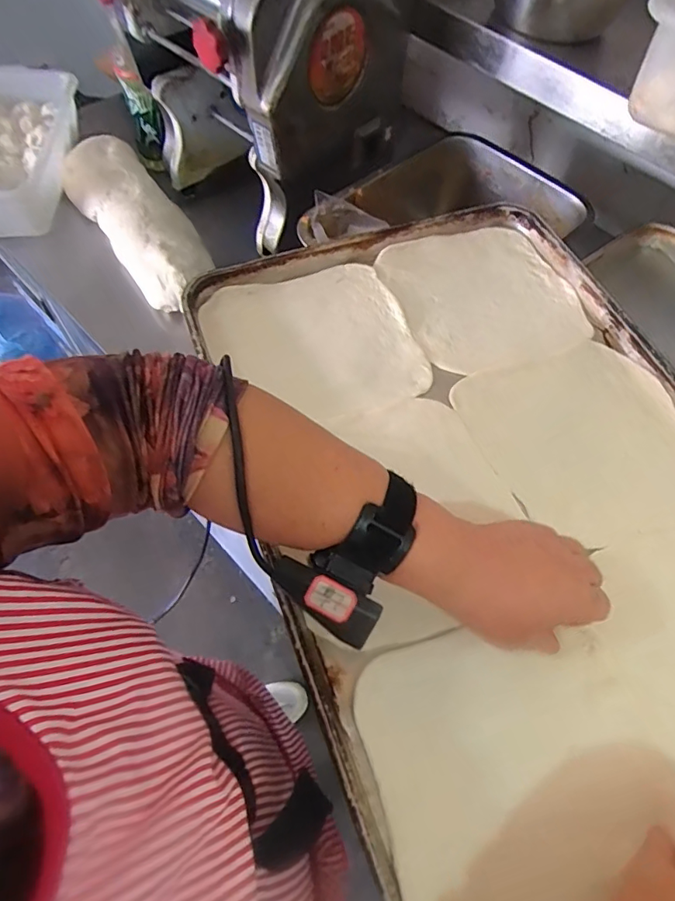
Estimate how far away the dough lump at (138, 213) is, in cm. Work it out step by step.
Edge pixels: (65, 156), (182, 309)
Actual size ~ 29.2 cm
Size in the image = sqrt((182 - 65)**2 + (309 - 156)**2) = 193 px
Focal length ~ 510 px
Depth = focal length * actual size / size in the image = 510 * 29.2 / 193 = 77.2 cm
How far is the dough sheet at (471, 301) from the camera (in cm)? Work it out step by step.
Edge pixels: (375, 261), (592, 338)
Actual size ~ 24.5 cm
Size in the image = sqrt((592 - 375)**2 + (338 - 261)**2) = 230 px
Depth = focal length * actual size / size in the image = 510 * 24.5 / 230 = 54.3 cm
